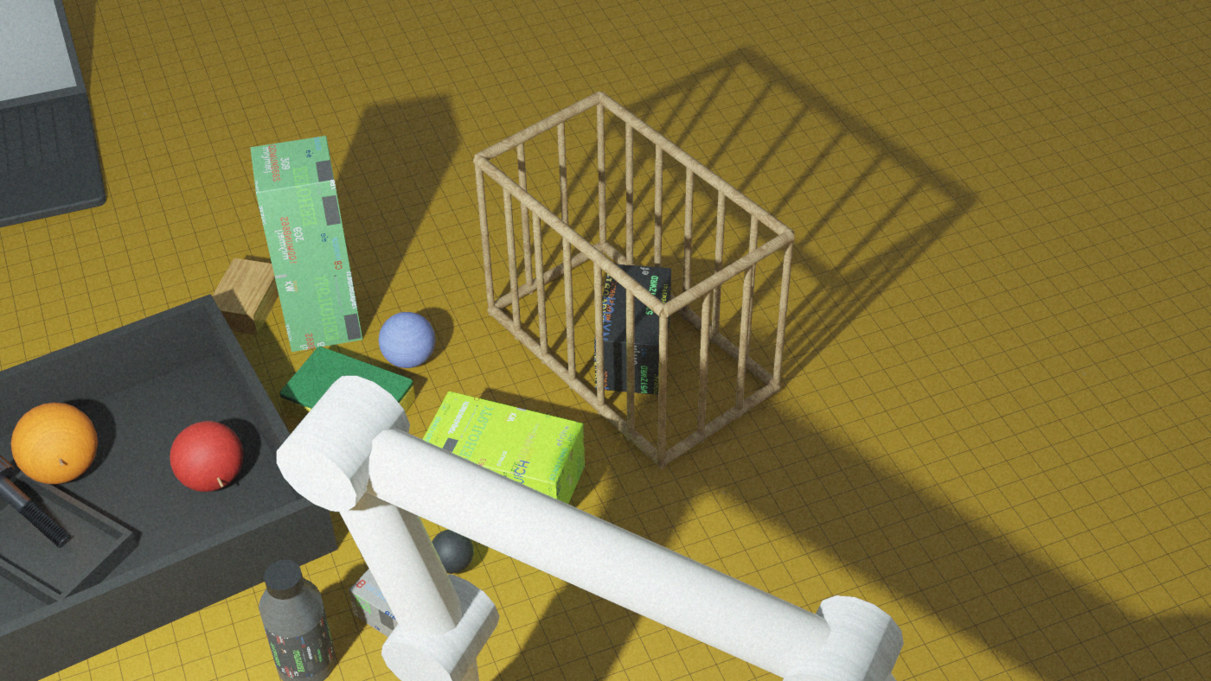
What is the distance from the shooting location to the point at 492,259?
1.72 metres

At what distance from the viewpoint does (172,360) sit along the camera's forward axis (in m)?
1.60

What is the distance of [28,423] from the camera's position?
4.779 ft

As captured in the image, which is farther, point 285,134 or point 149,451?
point 285,134

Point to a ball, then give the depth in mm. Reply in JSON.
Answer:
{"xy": [406, 340], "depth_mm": 1572}

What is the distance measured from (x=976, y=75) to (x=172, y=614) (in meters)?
1.15

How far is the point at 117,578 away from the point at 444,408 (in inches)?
12.96

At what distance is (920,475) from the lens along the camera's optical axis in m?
1.51

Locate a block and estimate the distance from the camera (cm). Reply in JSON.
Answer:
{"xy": [246, 295], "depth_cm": 164.9}

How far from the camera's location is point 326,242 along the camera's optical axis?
5.043 ft

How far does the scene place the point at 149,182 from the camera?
1821 millimetres

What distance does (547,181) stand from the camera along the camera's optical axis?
71.36 inches

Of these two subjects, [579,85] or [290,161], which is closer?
[290,161]

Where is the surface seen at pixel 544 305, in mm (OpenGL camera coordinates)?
(-60, 34, -1556)

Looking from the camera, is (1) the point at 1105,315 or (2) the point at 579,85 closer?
(1) the point at 1105,315

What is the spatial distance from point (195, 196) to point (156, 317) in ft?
0.92

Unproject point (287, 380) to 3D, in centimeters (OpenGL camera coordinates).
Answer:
(-32.0, -4.1, -160.2)

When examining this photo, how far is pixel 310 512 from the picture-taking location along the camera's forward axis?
55.19 inches

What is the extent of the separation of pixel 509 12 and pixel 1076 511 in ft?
3.25
